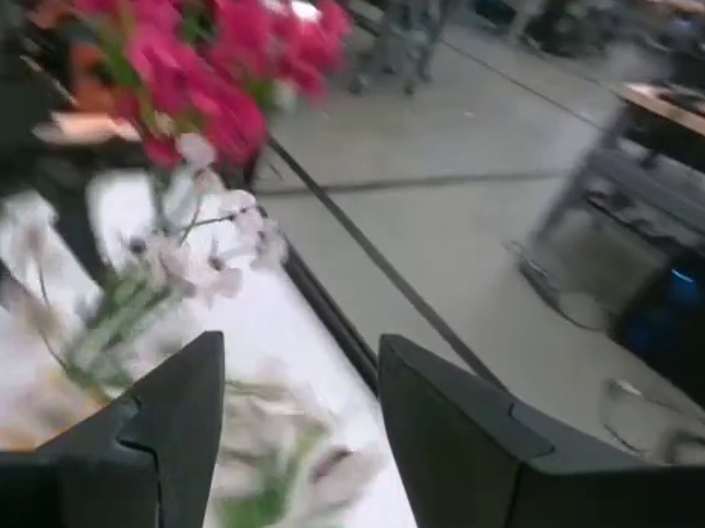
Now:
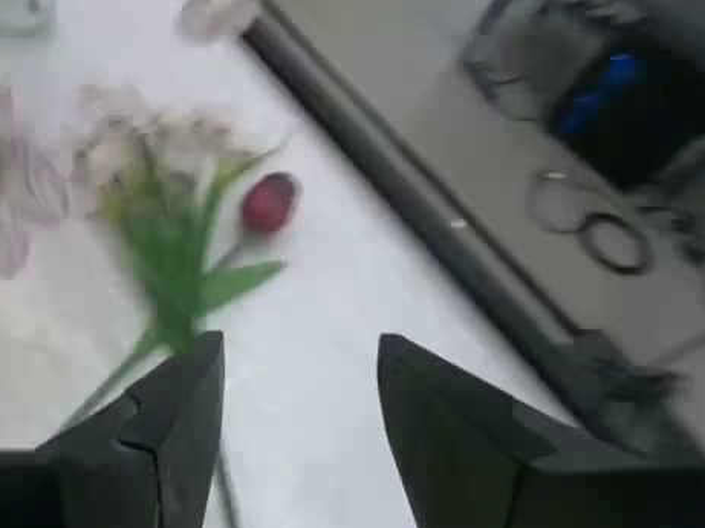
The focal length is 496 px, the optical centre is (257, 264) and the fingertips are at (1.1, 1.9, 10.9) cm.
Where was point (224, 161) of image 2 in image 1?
[300, 432]
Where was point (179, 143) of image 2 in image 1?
[269, 421]
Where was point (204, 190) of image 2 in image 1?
[284, 460]
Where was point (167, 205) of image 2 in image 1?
[259, 474]
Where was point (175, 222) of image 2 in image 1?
[264, 484]
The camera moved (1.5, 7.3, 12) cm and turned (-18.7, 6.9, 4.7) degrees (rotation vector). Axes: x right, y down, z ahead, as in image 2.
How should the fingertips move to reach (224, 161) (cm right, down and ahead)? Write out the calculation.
Same point in image 1: (300, 432)
Lens distortion: small
Without the rotation = (300, 432) rotated by (18.7, -6.9, -4.7) degrees = (245, 262)
Disparity in y = 262 - 161 = 101 px
Pixels from centre = 262 - 264 = -2 px
Depth = (focal length · move down - pixels from centre · move ahead) / disparity = (496 · 7.3 - (-2) · 12) / 101 = (3620.8 - (-24)) / 101 = 3644.8 / 101 = 36.1 cm
Right of the camera = (x - centre x) · depth / focal length = (224 - 257) · 36.1 / 496 = -2.4 cm
Down from the camera = (y - centre y) · depth / focal length = (161 - 264) · 36.1 / 496 = -7.5 cm
Offset = (right, down, depth) - fingertips = (-2.4, -7.5, 36.1) - (1.1, 1.9, 10.9) = (-3.5, -9.4, 25.2) cm
Is that point where the fingertips would close? no
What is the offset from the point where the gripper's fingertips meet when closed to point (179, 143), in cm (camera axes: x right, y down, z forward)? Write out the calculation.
Same point in image 1: (269, 421)
Lens distortion: small
Without the rotation = (269, 421) rotated by (18.7, -6.9, -4.7) degrees = (215, 255)
Disparity in y = 255 - 143 = 112 px
Pixels from centre = 255 - 264 = -9 px
Depth = (focal length · move down - pixels from centre · move ahead) / disparity = (496 · 7.3 - (-9) · 12) / 112 = (3620.8 - (-108)) / 112 = 3728.8 / 112 = 33.3 cm
Right of the camera = (x - centre x) · depth / focal length = (179 - 257) · 33.3 / 496 = -5.2 cm
Down from the camera = (y - centre y) · depth / focal length = (143 - 264) · 33.3 / 496 = -8.1 cm
Offset = (right, down, depth) - fingertips = (-5.2, -8.1, 33.3) - (1.1, 1.9, 10.9) = (-6.3, -10.0, 22.4) cm
Is that point where the fingertips would close? no
